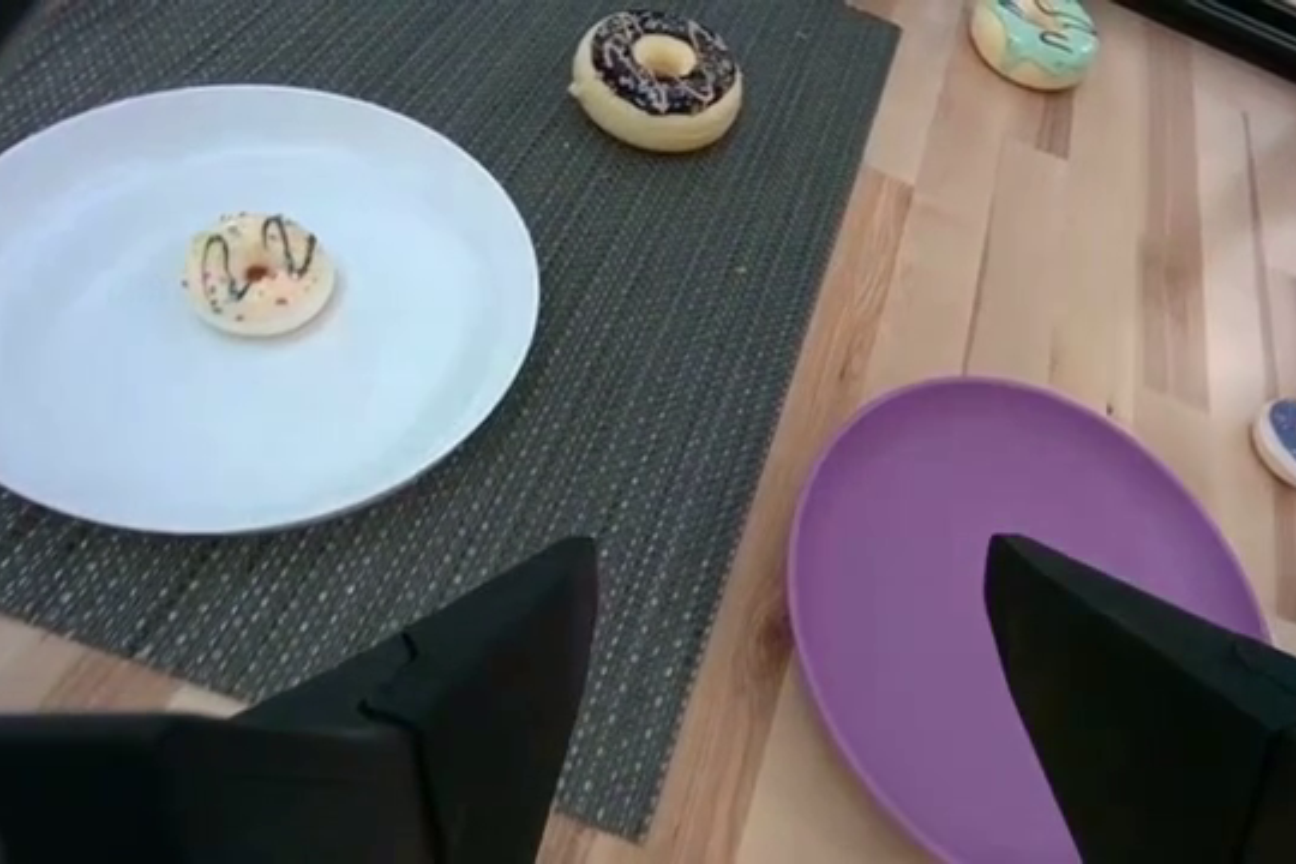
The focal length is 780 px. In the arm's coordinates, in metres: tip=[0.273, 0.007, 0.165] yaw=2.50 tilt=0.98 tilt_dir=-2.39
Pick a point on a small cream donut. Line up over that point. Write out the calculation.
Small cream donut: pixel (656, 87)
Spot straight below the gripper: (625, 796)
Error right in the image ≈ -0.017 m, after correcting for the viewing angle (in raw pixels, the point is right of the landing spot)
Error up in the image ≈ 0.294 m
Image right, in the arm's axes = (cos(yaw), sin(yaw)) = (cos(2.50), sin(2.50)) = (-0.801, 0.598)
Image up, in the arm's axes = (-sin(yaw), cos(yaw)) = (-0.598, -0.801)
Move = error right × image right + error up × image up = -0.017 × (-0.801, 0.598) + 0.294 × (-0.598, -0.801) = (-0.162, -0.246) m
Goal = tip + move = (0.273, 0.007) + (-0.162, -0.246) = (0.111, -0.239) m
Length of the move = √((-0.162)² + (-0.246)²) = 0.295 m
Lined up before the move (within 0.02 m)? 0.295 ≥ 0.02, so no
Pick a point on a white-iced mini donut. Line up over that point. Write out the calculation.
White-iced mini donut: pixel (260, 274)
Spot straight below the gripper: (625, 796)
Error right in the image ≈ -0.147 m
Error up in the image ≈ 0.157 m
Image right, in the arm's axes = (cos(yaw), sin(yaw)) = (cos(2.50), sin(2.50)) = (-0.801, 0.598)
Image up, in the arm's axes = (-sin(yaw), cos(yaw)) = (-0.598, -0.801)
Move = error right × image right + error up × image up = -0.147 × (-0.801, 0.598) + 0.157 × (-0.598, -0.801) = (0.024, -0.214) m
Goal = tip + move = (0.273, 0.007) + (0.024, -0.214) = (0.297, -0.207) m
Length of the move = √(0.024² + (-0.214)²) = 0.215 m
Lined up before the move (within 0.02 m)? 0.215 ≥ 0.02, so no
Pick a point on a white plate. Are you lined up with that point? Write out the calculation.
White plate: pixel (154, 423)
Spot straight below the gripper: (625, 796)
Error right in the image ≈ -0.167 m
Error up in the image ≈ 0.104 m
Image right, in the arm's axes = (cos(yaw), sin(yaw)) = (cos(2.50), sin(2.50)) = (-0.801, 0.598)
Image up, in the arm's axes = (-sin(yaw), cos(yaw)) = (-0.598, -0.801)
Move = error right × image right + error up × image up = -0.167 × (-0.801, 0.598) + 0.104 × (-0.598, -0.801) = (0.072, -0.183) m
Goal = tip + move = (0.273, 0.007) + (0.072, -0.183) = (0.345, -0.176) m
Length of the move = √(0.072² + (-0.183)²) = 0.197 m
Lined up (within 0.02 m)? 0.197 ≥ 0.02, so no
